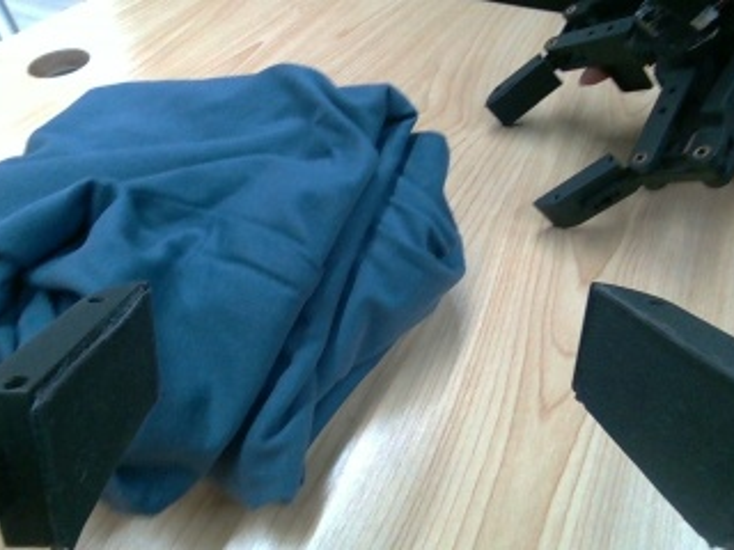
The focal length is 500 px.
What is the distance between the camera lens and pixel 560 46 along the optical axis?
0.284 m

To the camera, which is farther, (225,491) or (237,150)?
(237,150)

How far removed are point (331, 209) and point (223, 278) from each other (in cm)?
4.0

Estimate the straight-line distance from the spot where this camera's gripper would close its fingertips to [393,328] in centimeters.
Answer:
7.1

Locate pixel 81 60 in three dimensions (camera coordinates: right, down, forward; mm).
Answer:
(-232, -175, 381)

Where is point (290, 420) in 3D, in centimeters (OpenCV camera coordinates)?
(-2.3, 4.4, 14.9)

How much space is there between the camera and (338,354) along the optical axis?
166 millimetres

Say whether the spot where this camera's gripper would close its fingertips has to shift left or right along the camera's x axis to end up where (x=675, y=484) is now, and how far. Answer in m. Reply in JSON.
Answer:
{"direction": "right", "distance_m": 0.045}

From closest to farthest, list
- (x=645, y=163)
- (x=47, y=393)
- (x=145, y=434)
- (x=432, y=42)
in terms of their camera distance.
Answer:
(x=47, y=393) < (x=145, y=434) < (x=645, y=163) < (x=432, y=42)

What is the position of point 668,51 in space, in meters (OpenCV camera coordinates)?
(0.131, -0.097, 0.227)

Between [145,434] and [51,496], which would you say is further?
[145,434]

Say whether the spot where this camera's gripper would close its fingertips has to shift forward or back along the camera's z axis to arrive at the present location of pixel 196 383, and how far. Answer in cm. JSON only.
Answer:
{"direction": "forward", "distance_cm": 2.6}

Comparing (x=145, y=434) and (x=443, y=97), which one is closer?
(x=145, y=434)

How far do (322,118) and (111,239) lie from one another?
0.082m

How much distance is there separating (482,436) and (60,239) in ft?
0.526

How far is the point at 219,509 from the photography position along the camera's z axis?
16.5cm

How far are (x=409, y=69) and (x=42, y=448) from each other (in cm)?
36.2

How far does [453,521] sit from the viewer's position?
0.166 m

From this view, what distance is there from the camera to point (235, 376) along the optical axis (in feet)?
0.464

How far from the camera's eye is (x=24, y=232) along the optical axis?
0.472 ft

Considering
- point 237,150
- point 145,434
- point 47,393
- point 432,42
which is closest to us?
point 47,393

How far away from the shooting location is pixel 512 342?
0.701 ft

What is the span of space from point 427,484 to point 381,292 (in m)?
0.069

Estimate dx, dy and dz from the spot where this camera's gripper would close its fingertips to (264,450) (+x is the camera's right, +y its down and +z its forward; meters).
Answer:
(-0.030, 0.045, 0.030)

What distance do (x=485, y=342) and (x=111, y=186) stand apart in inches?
6.11

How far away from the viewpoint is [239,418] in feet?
0.459

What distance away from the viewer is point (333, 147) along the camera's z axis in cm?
17.1
